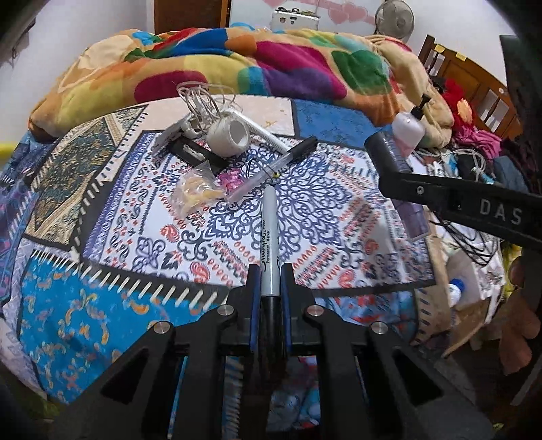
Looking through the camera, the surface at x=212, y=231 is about 0.154 meters away.
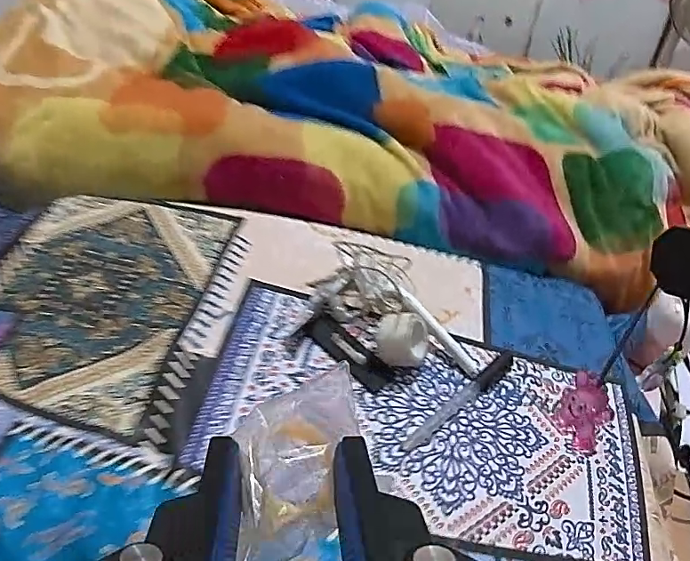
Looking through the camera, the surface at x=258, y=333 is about 0.390 meters away.
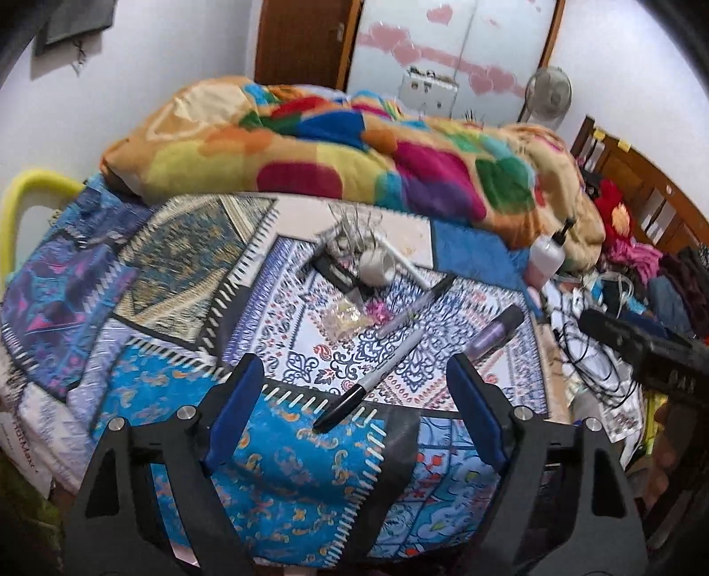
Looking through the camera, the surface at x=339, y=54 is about 1.845 meters away.
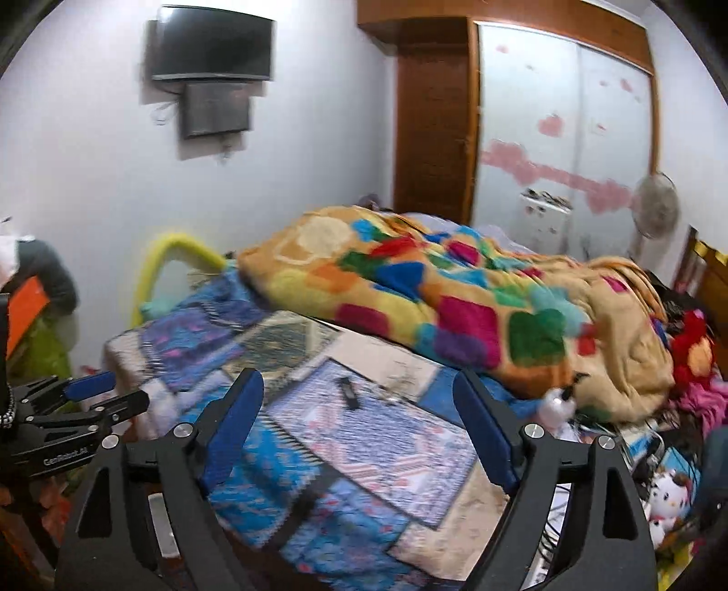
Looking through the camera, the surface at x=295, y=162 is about 1.720 meters away.
